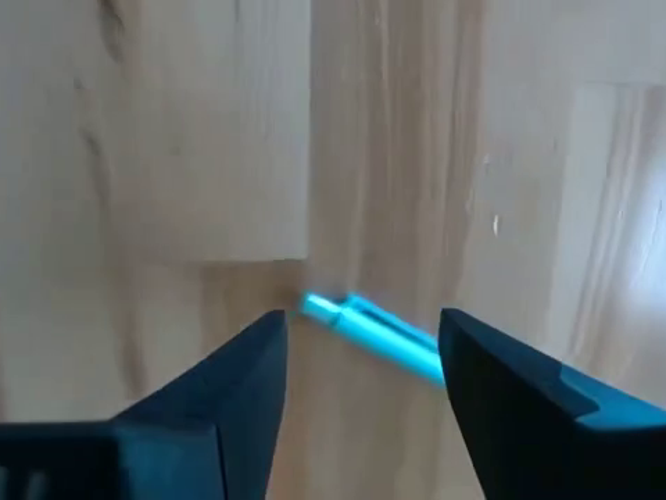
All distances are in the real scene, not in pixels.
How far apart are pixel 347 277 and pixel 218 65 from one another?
7.0 centimetres

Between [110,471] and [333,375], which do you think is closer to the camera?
[110,471]

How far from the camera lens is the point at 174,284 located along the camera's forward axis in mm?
128

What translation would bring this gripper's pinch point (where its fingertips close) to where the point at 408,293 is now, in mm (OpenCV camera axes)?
(15, -4, 37)

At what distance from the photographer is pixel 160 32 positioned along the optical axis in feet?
0.373

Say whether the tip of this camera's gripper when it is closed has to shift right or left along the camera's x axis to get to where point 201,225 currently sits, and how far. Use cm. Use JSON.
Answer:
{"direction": "left", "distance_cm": 4.6}

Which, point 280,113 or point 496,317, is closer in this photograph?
point 280,113

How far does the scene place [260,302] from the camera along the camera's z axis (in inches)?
5.31

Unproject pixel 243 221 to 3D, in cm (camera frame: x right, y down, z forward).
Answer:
(-2.6, -0.8, 12.9)

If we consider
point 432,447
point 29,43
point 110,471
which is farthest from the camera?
point 432,447

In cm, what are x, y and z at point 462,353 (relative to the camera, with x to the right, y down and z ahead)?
(2.6, 2.1, 9.1)

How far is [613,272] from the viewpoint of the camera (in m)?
0.166

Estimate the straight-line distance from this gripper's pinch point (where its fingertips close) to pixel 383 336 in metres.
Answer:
0.036

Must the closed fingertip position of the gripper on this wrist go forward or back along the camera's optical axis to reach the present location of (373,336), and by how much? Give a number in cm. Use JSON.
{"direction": "forward", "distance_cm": 3.3}

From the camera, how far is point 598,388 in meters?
0.068

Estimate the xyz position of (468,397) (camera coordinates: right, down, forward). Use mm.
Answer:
(27, 29, 89)

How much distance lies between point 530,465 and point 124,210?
0.360 ft

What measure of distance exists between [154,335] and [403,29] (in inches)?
4.45

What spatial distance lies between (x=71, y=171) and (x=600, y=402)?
0.125 m

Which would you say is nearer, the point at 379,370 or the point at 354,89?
the point at 354,89

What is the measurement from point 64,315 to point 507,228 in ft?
0.450

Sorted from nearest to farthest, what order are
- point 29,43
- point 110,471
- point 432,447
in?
point 110,471
point 29,43
point 432,447

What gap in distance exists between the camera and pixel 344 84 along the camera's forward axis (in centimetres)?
12.8

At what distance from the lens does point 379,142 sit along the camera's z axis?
134 millimetres

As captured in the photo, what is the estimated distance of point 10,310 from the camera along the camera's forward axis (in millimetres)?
118

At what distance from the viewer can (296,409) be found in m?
0.145

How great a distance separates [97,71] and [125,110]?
0.011 meters
